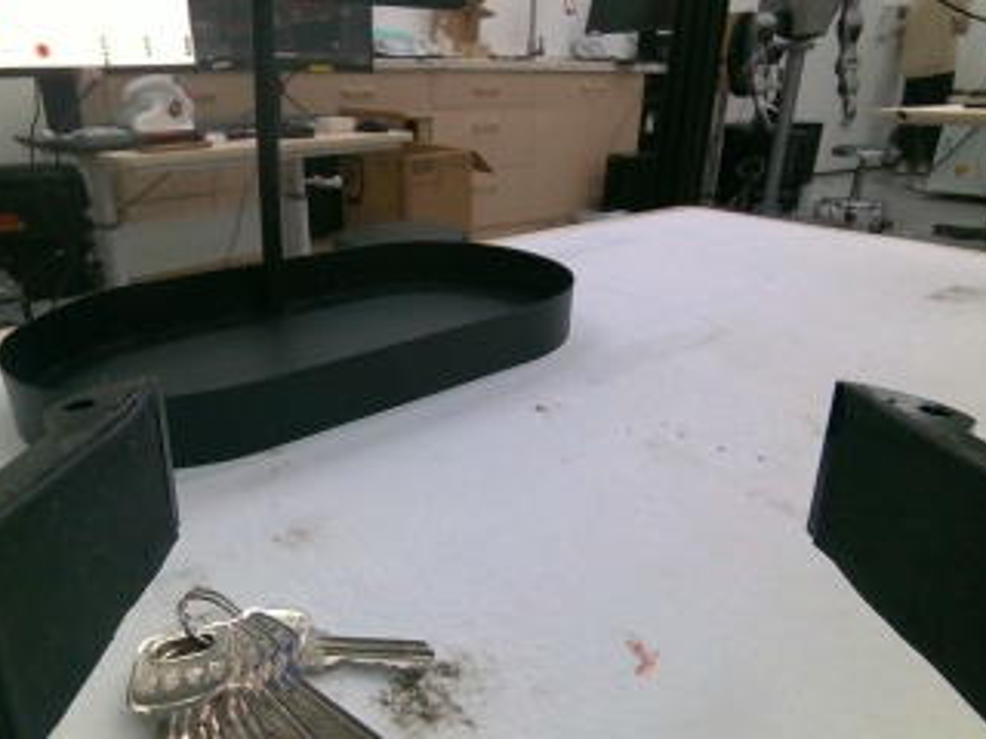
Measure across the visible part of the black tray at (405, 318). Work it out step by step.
True size ≈ 25.4 cm
Opposite edges: (11, 402), (567, 304)
Apparent size = √((567 − 11)² + (402 − 304)²) = 565 px
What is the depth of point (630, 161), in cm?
332.4
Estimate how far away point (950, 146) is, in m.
3.999
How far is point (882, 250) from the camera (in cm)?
58.7
